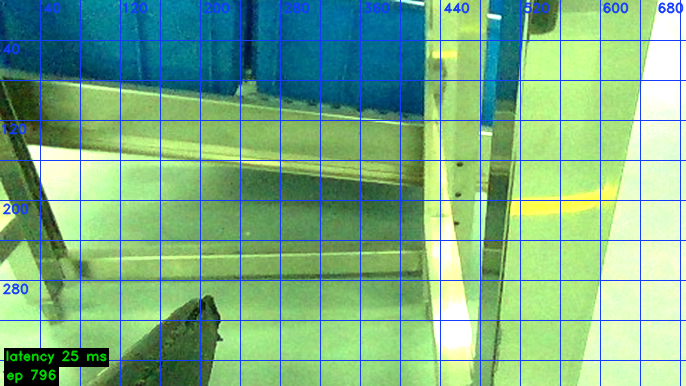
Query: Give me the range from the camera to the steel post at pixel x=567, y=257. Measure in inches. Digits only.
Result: 8.1
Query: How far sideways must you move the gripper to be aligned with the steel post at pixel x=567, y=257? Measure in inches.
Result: right by 1.9
